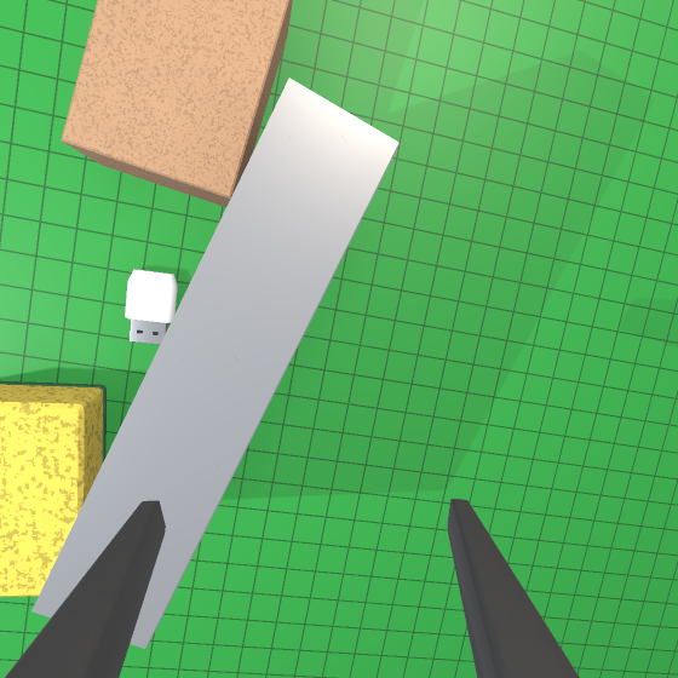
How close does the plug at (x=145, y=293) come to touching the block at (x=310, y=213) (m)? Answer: 0.007
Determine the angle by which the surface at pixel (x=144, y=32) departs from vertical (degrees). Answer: 90
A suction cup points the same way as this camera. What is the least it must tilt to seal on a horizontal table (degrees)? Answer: 12
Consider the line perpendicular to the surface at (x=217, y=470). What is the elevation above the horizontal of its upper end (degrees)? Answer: 90
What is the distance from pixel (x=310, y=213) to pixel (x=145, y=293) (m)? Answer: 0.129
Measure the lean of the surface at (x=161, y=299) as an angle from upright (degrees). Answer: 90
